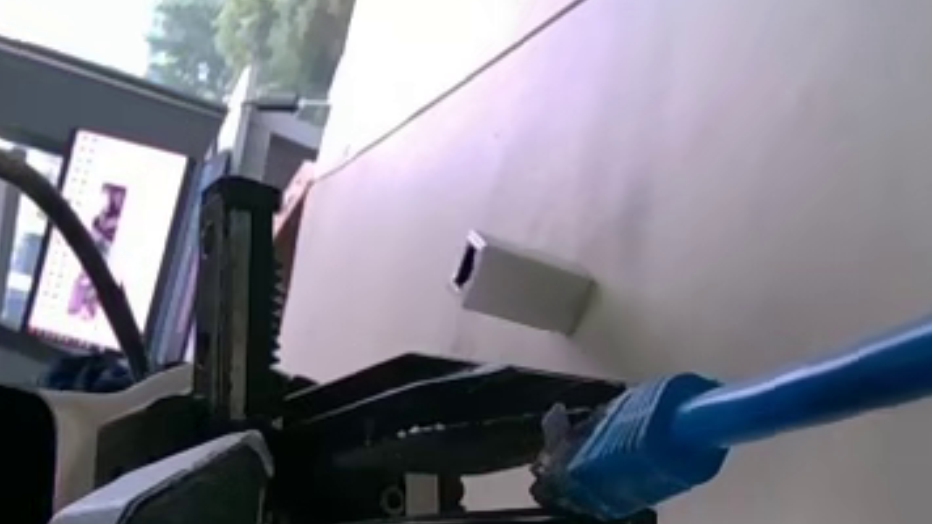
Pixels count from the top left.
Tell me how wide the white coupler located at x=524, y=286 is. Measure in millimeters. 21 mm
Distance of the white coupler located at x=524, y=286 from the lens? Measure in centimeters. 29.9 cm
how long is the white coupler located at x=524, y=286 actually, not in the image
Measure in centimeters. 4.0 cm
